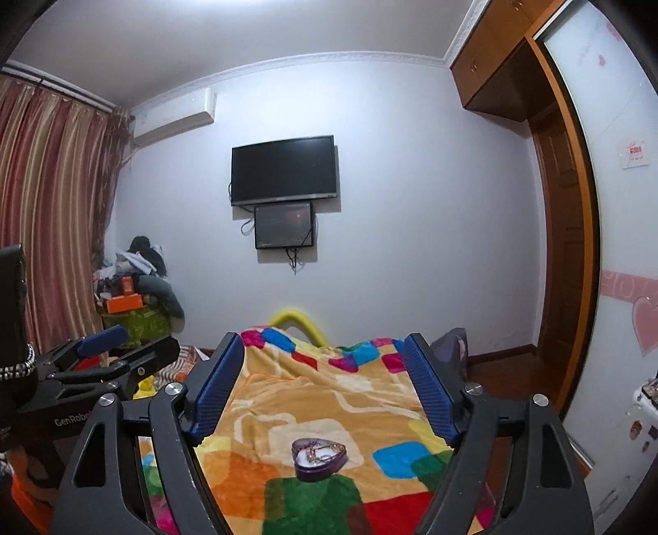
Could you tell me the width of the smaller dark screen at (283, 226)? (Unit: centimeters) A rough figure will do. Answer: 40 cm
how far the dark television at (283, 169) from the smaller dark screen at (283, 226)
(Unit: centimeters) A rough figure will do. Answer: 39 cm
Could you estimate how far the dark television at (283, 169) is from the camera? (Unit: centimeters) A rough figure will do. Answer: 156 cm
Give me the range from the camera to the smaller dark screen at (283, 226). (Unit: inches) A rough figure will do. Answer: 63 in
